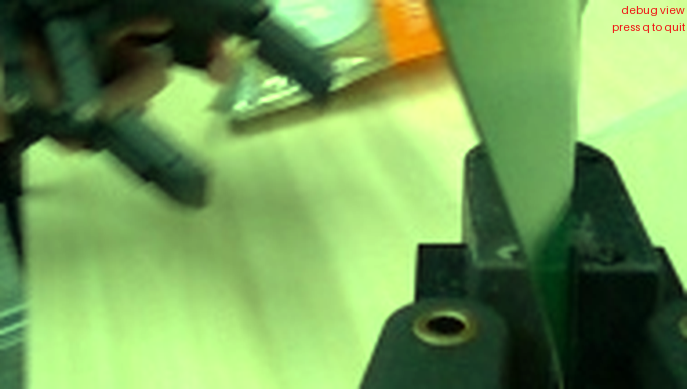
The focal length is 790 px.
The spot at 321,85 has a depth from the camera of 12.6 in.
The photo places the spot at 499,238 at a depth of 3.2 in.
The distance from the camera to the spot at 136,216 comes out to 17.6 in.
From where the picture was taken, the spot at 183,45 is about 13.6 in away.
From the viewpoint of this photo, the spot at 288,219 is 16.4 in away.
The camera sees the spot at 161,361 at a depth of 14.5 in.
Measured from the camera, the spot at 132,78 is 13.7 in away.
